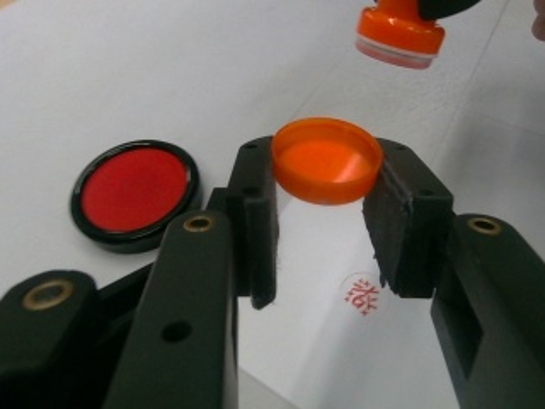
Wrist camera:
Scanning the photo from top to bottom, which of the stamp or the shallow orange cap @ column 327, row 157 would you reach last?
the shallow orange cap

Suppose two grippers wait at opposite side edges of the image. Which one, left or right, has the longer reach to the stamp?
left

In a Cartesian frame with y pointing up over the image, would subtracting the y of the stamp from the y of the shallow orange cap @ column 327, row 157 give a negative or positive number?
negative

If I add a logo on one half, which half makes it overlap the stamp, right or left?
right

